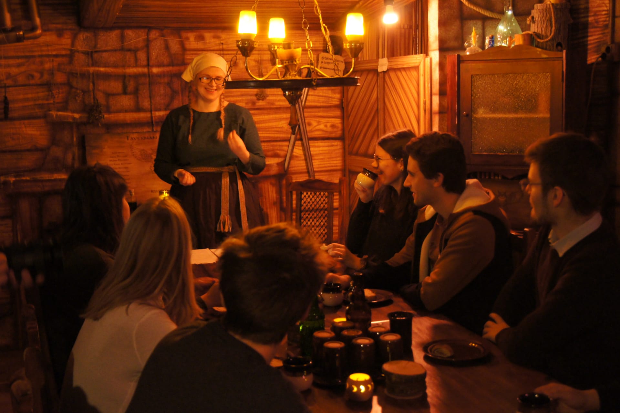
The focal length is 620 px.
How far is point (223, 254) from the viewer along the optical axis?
1299mm

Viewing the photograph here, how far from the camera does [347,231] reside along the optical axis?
3.76m

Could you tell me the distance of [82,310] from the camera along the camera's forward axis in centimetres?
208

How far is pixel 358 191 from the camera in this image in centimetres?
344

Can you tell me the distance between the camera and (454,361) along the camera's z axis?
5.70 ft

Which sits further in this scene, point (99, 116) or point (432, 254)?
point (99, 116)

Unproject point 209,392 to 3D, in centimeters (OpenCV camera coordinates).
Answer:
(-19, 35, 117)

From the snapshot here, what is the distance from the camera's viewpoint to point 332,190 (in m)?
3.98

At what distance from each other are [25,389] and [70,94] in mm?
3469

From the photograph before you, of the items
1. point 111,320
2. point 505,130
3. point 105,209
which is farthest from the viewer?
point 505,130

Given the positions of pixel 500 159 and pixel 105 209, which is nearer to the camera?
pixel 105 209

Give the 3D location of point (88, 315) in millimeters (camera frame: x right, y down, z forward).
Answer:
(-583, 287, 1622)

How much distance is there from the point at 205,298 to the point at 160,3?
2535 millimetres

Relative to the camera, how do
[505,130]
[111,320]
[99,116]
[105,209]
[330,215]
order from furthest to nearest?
[99,116], [330,215], [505,130], [105,209], [111,320]

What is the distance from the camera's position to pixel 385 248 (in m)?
3.17

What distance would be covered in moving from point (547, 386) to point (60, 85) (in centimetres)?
423

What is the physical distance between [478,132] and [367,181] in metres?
0.65

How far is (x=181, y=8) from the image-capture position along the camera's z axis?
171 inches

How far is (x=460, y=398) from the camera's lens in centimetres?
154

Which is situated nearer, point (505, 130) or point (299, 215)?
point (505, 130)

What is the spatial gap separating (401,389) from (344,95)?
13.3ft

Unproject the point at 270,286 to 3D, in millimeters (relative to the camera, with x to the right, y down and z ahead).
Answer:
(-80, 160, 1239)

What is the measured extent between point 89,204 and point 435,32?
250 centimetres
